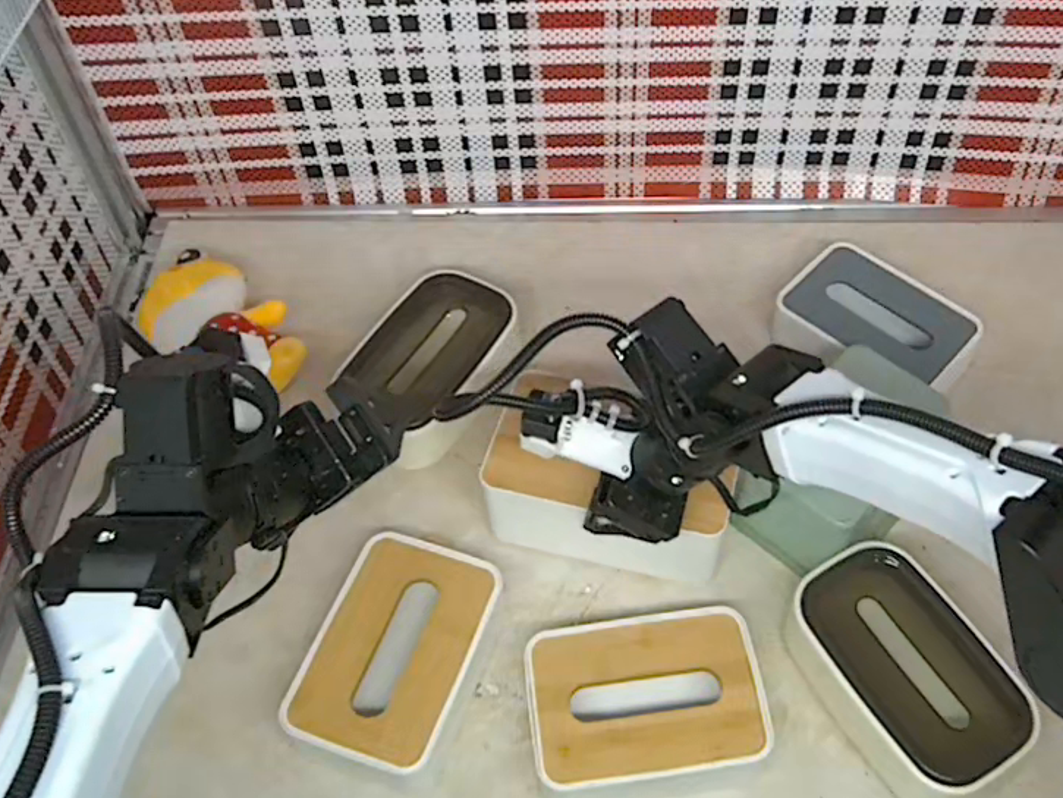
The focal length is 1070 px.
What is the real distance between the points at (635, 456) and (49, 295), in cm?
67.5
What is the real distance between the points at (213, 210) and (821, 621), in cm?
85.4
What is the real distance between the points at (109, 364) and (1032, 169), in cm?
102.1
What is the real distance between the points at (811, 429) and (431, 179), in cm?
74.3
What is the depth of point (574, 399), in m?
0.806
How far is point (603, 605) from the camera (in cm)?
93.3
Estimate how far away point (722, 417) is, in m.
0.690
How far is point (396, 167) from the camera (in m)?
1.249
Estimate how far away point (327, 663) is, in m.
0.850
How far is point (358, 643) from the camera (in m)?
0.857
